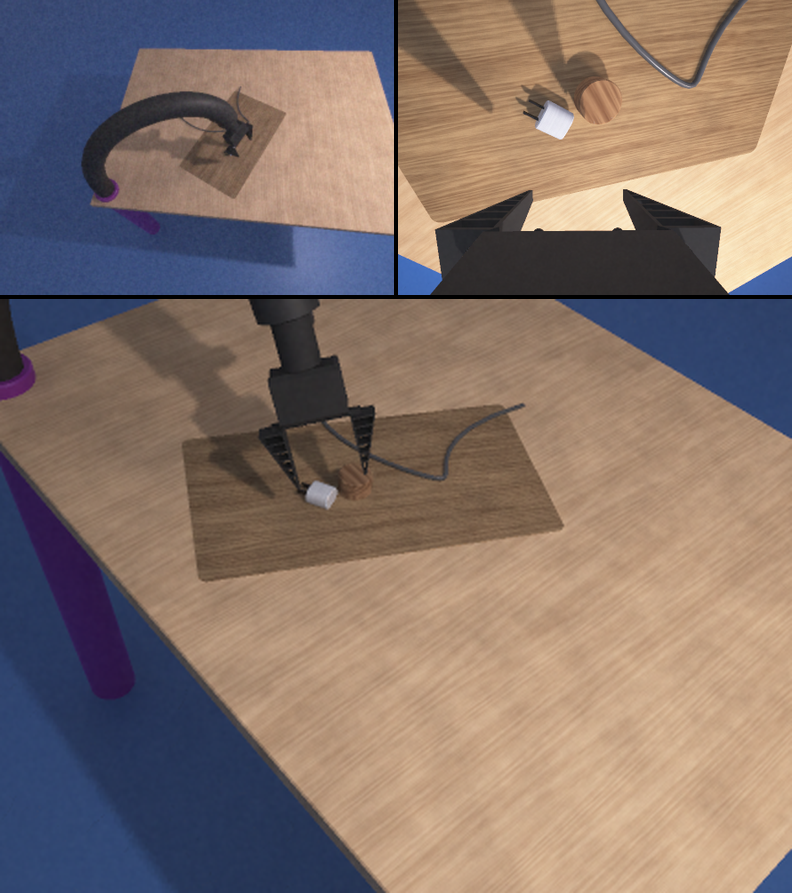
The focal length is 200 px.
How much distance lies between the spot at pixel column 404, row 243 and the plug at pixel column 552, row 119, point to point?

0.240 metres.

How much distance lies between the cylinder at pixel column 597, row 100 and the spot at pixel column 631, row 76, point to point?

0.054 metres.

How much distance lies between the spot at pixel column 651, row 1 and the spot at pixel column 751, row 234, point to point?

0.476 metres.

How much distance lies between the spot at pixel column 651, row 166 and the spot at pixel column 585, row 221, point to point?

0.122 metres.

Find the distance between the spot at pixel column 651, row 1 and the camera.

0.191 metres.

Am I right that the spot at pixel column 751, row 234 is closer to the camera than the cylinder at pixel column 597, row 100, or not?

No.

